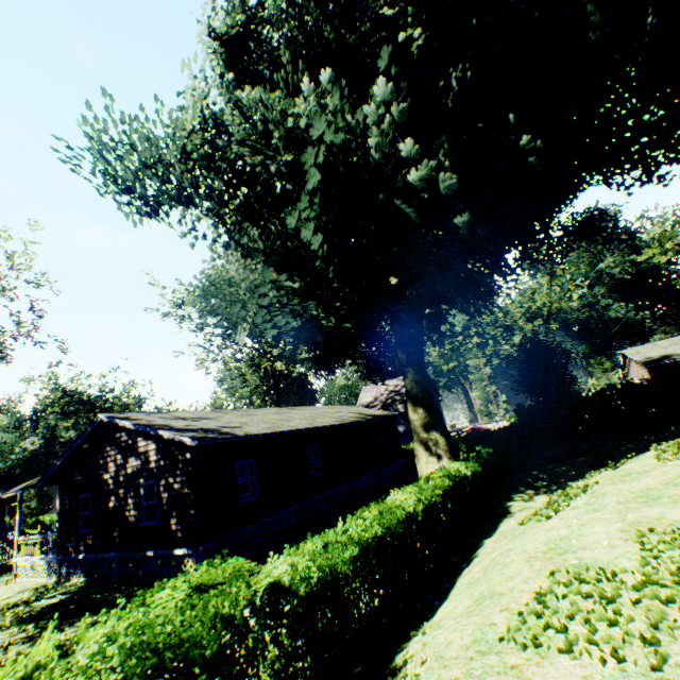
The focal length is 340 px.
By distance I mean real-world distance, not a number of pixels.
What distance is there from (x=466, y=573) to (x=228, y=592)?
16.8ft

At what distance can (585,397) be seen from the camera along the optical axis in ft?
88.5

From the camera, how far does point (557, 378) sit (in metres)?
25.6

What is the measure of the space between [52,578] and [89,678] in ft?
63.0

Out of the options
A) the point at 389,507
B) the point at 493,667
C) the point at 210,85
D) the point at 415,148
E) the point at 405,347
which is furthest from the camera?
the point at 405,347

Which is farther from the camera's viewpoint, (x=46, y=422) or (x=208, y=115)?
(x=46, y=422)

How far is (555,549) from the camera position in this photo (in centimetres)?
530

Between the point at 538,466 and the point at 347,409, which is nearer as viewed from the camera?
the point at 538,466

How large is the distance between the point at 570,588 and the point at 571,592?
0.28 ft

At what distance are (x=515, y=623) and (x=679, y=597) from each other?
1.65m

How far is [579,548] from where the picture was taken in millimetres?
5008

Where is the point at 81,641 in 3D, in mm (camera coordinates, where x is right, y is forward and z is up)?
(-2744, 3605, -3194)

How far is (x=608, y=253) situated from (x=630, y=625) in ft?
290

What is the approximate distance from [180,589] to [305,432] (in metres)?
14.3

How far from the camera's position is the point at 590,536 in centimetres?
520

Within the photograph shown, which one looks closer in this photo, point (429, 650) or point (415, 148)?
point (429, 650)

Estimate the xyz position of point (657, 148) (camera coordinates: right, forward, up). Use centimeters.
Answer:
(1337, 1434, 809)

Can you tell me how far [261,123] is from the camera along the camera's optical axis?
36.2 feet

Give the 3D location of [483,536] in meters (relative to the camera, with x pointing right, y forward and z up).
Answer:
(4.20, 9.91, -5.72)

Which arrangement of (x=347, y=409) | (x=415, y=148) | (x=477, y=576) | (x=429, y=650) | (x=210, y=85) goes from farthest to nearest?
(x=347, y=409)
(x=210, y=85)
(x=415, y=148)
(x=477, y=576)
(x=429, y=650)

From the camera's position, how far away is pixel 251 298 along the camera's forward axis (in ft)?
53.7

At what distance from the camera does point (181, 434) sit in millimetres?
12250

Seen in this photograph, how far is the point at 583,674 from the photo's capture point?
9.87 ft
